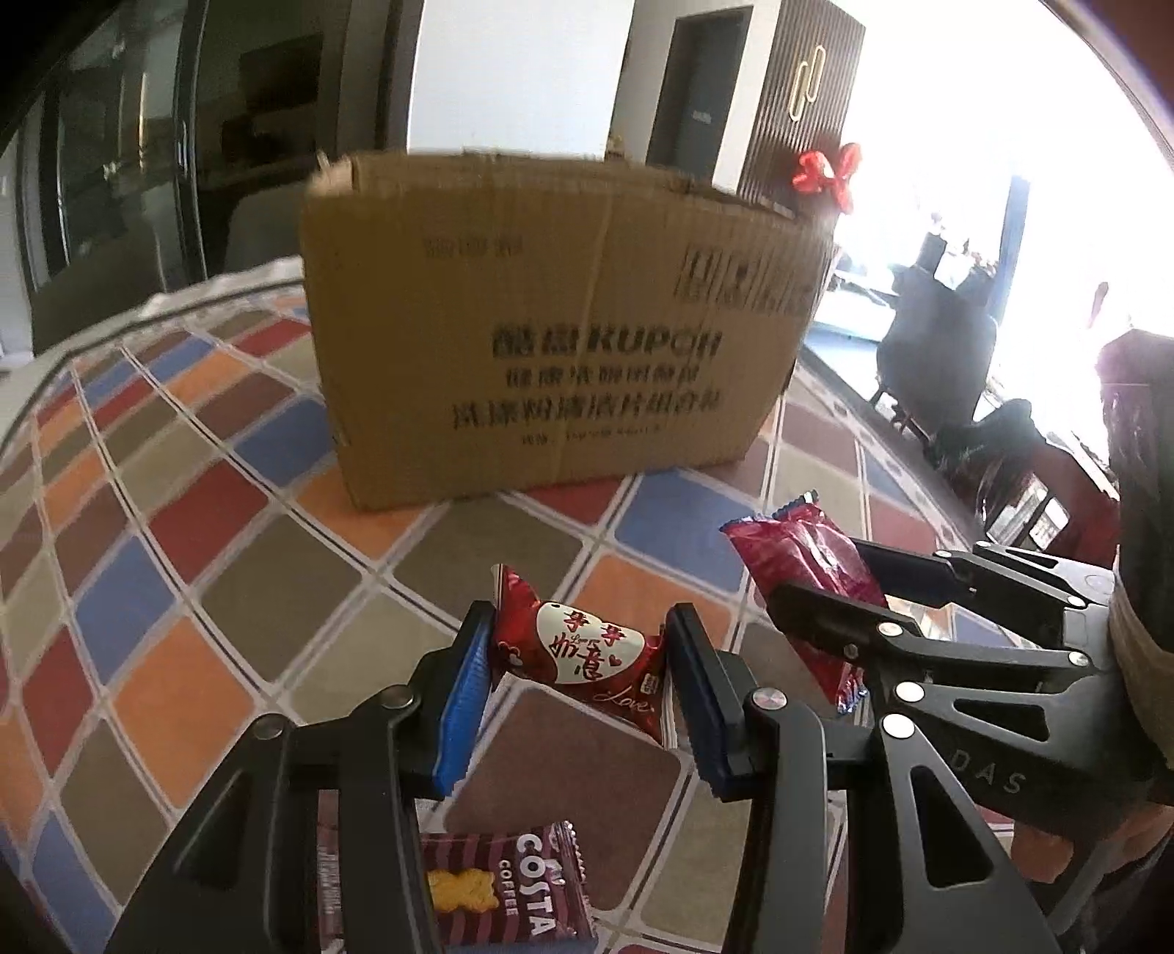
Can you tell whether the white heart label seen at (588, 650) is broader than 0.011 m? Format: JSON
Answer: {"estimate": true}
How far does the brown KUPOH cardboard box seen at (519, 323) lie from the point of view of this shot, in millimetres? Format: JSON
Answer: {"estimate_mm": 155}
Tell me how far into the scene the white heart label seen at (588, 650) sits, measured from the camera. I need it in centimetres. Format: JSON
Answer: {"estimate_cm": 11.3}
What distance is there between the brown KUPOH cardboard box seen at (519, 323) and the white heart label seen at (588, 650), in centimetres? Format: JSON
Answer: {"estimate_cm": 11.4}
